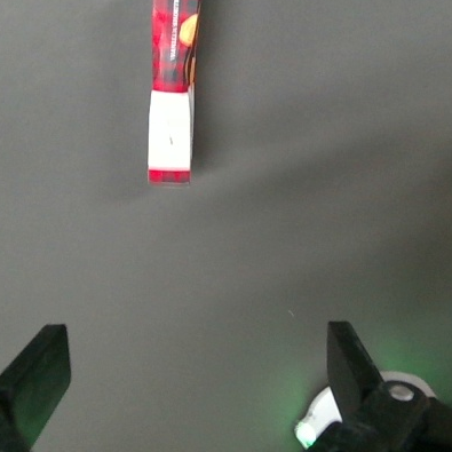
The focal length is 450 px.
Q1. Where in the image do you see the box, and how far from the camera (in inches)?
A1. column 171, row 62, 16 in

